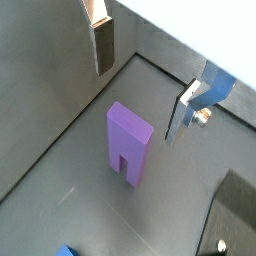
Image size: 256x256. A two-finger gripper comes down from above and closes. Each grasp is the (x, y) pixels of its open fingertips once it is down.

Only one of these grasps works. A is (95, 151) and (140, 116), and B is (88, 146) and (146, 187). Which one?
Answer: A

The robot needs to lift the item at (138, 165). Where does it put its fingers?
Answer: [[102, 142], [154, 143]]

